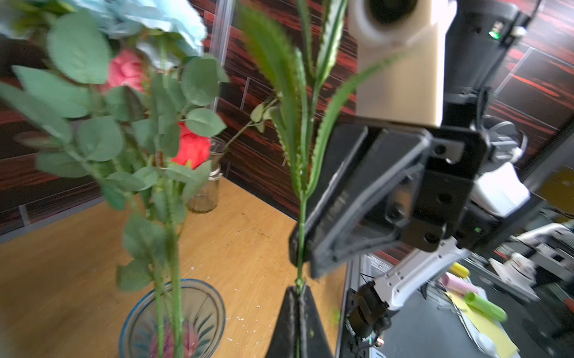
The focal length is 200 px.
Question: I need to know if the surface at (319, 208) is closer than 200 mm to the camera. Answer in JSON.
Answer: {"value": true}

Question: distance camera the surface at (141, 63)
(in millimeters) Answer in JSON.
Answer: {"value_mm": 192}

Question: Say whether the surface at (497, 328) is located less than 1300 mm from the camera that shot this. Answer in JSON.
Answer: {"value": true}

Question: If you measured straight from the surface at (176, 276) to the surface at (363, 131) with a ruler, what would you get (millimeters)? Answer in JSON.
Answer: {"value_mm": 257}

